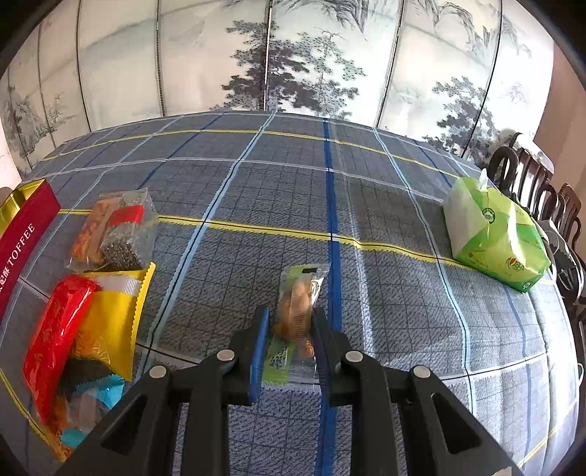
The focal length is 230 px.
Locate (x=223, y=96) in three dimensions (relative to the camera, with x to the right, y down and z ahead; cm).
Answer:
(-26.7, -64.3, 72.8)

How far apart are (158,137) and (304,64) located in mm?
661

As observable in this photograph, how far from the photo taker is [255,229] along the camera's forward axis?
0.575 feet

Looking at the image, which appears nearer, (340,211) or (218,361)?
(218,361)

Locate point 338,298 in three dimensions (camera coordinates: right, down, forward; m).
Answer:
(0.032, 0.029, 0.140)

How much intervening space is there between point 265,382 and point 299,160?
0.239m

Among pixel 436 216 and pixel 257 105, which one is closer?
pixel 436 216

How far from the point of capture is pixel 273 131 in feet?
1.057

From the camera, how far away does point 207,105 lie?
765 millimetres

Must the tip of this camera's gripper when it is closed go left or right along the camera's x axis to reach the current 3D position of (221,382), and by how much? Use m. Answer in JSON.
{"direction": "left", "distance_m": 0.023}

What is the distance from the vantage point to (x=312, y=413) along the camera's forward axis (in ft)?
0.305

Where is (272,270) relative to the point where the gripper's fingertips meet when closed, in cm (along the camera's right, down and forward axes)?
(-1.2, -2.5, 2.1)

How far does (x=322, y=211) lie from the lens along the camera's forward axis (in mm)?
196

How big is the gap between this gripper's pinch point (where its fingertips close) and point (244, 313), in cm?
2.8

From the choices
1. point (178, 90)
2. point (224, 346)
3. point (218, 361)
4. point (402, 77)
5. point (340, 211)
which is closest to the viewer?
point (218, 361)

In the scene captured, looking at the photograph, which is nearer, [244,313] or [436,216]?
[244,313]

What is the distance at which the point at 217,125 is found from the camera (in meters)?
0.337

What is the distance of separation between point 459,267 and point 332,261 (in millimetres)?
130

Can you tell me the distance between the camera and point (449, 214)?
200mm

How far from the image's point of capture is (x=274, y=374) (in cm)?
10.6

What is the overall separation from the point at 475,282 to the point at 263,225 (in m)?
0.204

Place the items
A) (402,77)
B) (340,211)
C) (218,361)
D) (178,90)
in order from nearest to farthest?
(218,361) < (340,211) < (402,77) < (178,90)

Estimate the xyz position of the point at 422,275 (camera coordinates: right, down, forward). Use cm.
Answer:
(10.7, 1.8, 15.7)

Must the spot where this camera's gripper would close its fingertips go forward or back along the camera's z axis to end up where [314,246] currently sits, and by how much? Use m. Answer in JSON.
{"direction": "forward", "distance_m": 0.038}

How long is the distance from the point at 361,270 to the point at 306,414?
10.3 centimetres

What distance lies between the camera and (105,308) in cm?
9.7

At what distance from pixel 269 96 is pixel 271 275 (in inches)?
33.61
